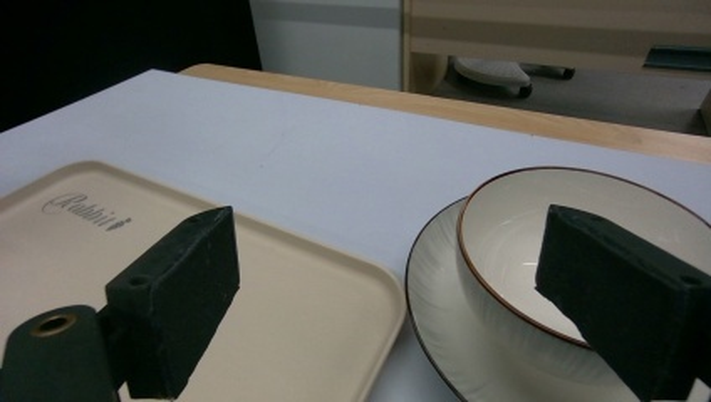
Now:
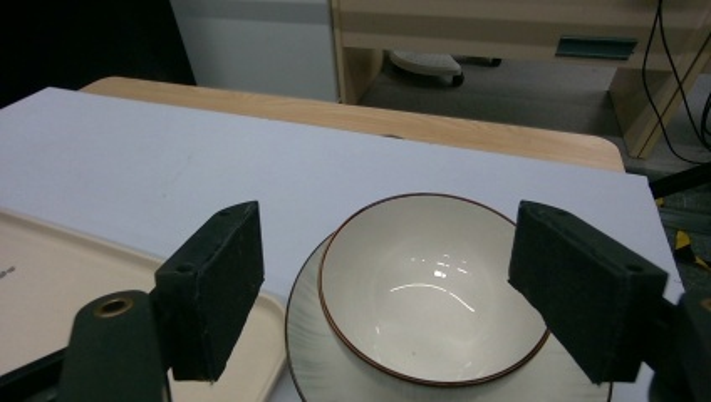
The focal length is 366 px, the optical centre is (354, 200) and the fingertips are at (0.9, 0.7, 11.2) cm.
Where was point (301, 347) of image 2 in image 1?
[422, 315]
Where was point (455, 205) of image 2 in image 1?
[598, 181]
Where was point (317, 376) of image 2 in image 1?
[440, 345]
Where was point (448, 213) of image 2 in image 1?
[589, 189]
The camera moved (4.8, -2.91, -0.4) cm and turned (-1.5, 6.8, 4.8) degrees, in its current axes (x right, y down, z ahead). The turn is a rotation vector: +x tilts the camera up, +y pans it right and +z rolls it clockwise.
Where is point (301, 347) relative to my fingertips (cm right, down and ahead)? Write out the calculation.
In image 1: (422, 315)
Lens distortion: small
Corrected for the turn = (422, 315) rotated by (1.5, -6.8, -4.8) degrees = (386, 299)
Disparity in x = 386 - 301 = 85 px
Pixels from centre = 386 - 354 = 32 px
Depth = (focal length × move right - pixels from centre × move ahead) / disparity = (366 × 4.8 - 32 × (-0.4)) / 85 = (1756.8 - (-12.8)) / 85 = 1769.6 / 85 = 20.8 cm
Right of the camera = (x - centre x) × depth / focal length = (301 - 354) × 20.8 / 366 = -3.0 cm
Down from the camera = (y - centre y) × depth / focal length = (347 - 200) × 20.8 / 366 = 8.4 cm
Offset = (right, down, depth) - fingertips = (-3.0, 8.4, 20.8) - (0.9, 0.7, 11.2) = (-3.9, 7.7, 9.6) cm
Is that point where the fingertips would close? no
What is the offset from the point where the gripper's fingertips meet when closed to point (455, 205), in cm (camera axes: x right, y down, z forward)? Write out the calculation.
In image 1: (598, 181)
Lens distortion: small
Corrected for the turn = (598, 181) rotated by (1.5, -6.8, -4.8) degrees = (538, 156)
Disparity in x = 538 - 455 = 83 px
Pixels from centre = 538 - 354 = 184 px
Depth = (focal length × move right - pixels from centre × move ahead) / disparity = (366 × 4.8 - 184 × (-0.4)) / 83 = (1756.8 - (-73.6)) / 83 = 1830.4 / 83 = 22.1 cm
Right of the camera = (x - centre x) × depth / focal length = (455 - 354) × 22.1 / 366 = 6.1 cm
Down from the camera = (y - centre y) × depth / focal length = (205 - 200) × 22.1 / 366 = 0.3 cm
Offset = (right, down, depth) - fingertips = (6.1, 0.3, 22.1) - (0.9, 0.7, 11.2) = (5.2, -0.4, 10.9) cm
Is that point where the fingertips would close? no
